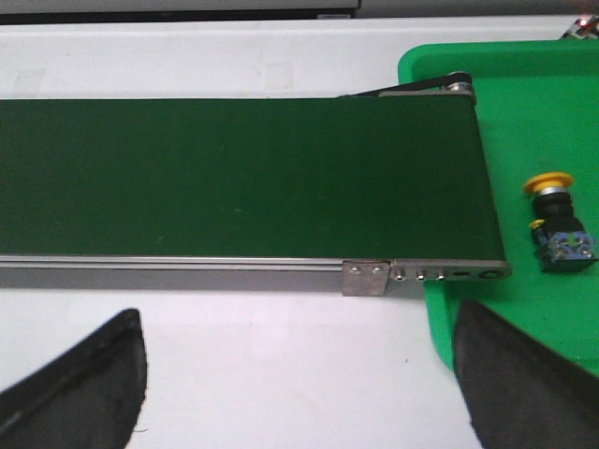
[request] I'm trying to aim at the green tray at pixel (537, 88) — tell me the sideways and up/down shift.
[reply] Right 23.4cm / up 2.5cm.
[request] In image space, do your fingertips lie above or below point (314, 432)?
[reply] Above.
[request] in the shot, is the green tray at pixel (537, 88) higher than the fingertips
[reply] Yes.
